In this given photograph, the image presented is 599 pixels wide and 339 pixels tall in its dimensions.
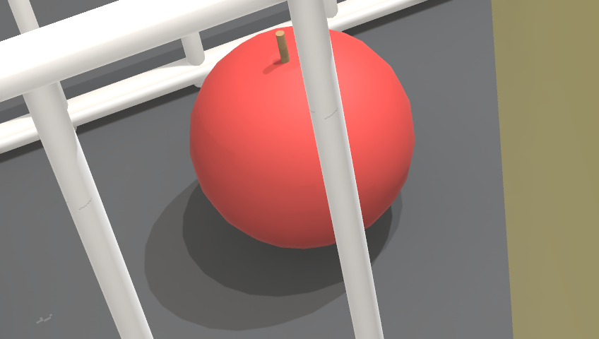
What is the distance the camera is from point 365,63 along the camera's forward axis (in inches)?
15.61

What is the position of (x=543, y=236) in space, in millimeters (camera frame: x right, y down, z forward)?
(47, 13, 266)

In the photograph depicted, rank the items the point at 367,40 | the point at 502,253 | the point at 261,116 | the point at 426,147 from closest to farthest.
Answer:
the point at 261,116 → the point at 502,253 → the point at 426,147 → the point at 367,40

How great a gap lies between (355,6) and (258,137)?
0.116 meters

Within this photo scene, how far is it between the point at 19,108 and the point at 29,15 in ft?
0.195

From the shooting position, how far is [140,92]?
474 millimetres

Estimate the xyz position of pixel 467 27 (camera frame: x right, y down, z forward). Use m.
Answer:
(0.059, -0.050, 0.485)

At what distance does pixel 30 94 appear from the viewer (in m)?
0.238

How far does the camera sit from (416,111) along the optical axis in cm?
46.0

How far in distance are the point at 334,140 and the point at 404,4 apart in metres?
0.227

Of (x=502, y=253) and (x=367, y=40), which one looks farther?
(x=367, y=40)

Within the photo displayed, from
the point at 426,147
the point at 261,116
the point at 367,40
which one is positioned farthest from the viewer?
the point at 367,40

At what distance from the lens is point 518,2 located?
235mm

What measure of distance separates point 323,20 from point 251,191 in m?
0.145

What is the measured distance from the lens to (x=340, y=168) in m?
0.276

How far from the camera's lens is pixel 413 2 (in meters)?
0.490

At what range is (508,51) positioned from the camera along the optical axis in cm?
25.3

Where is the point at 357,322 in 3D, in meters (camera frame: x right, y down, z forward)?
(0.013, 0.035, 0.313)

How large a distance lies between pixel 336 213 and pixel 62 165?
0.063 meters

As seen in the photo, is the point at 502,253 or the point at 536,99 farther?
the point at 502,253

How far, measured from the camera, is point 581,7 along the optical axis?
7.84 inches

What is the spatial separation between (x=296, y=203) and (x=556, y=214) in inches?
5.72
